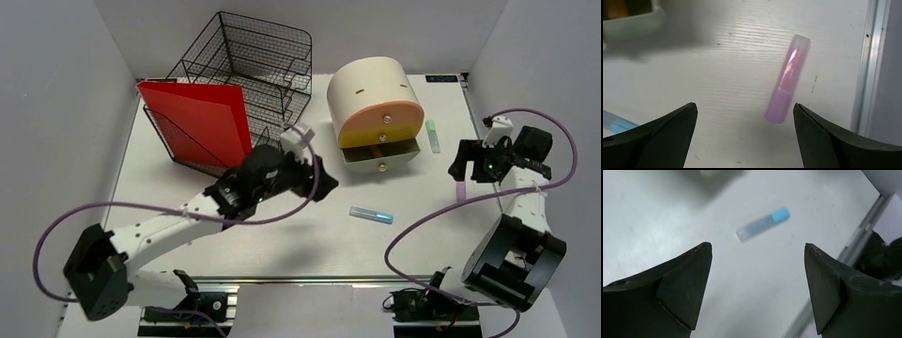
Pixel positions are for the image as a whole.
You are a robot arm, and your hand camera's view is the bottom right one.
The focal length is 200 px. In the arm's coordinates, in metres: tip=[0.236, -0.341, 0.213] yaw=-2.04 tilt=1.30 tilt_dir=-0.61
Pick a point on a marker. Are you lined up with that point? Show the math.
Marker: at (763, 224)
Spot straight below the gripper: (703, 278)
Offset right in the picture ≈ 0.094 m
Offset up in the picture ≈ 0.102 m
Picture right, in the arm's axes = (cos(yaw), sin(yaw)) = (cos(-2.04), sin(-2.04)) = (-0.452, -0.892)
Picture up, in the arm's axes = (-sin(yaw), cos(yaw)) = (0.892, -0.452)
Move = offset right × picture right + offset up × picture up = 0.094 × (-0.452, -0.892) + 0.102 × (0.892, -0.452) = (0.048, -0.130) m
Goal = tip + move = (0.236, -0.341) + (0.048, -0.130) = (0.284, -0.471) m
Distance to move = √(0.048² + (-0.130)²) = 0.139 m
Lined up (within 0.02 m)? 0.139 ≥ 0.02, so no
